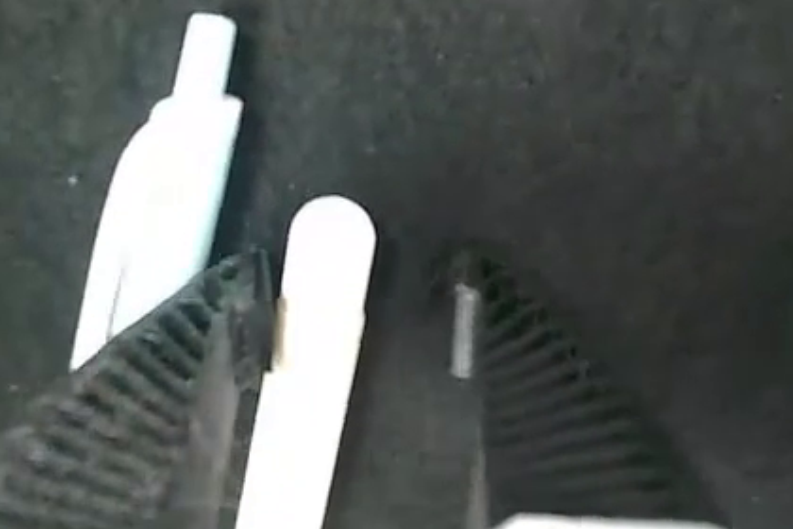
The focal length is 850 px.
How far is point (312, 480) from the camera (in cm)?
12.9
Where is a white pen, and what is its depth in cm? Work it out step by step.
Location: (312, 375)
Opposite edges: (256, 409), (341, 426)
Apparent span = sqrt((341 - 256)**2 + (426 - 409)**2) = 87 px
True span ~ 1.3 cm
Depth = focal length * true span / apparent span = 850 * 1.3 / 87 = 12.7 cm
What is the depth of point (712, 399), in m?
0.130
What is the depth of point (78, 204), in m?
0.122
